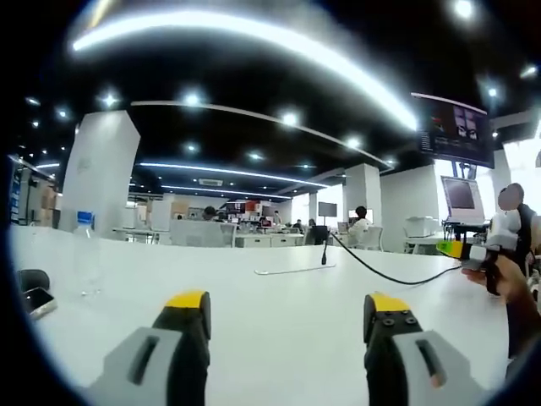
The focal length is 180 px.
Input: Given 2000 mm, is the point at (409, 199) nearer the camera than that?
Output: no
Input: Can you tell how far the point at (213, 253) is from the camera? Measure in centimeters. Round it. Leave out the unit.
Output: 82
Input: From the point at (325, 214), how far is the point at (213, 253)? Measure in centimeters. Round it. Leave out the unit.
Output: 385
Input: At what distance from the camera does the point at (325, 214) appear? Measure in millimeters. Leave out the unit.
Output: 4406
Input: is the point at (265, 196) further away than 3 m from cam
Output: yes
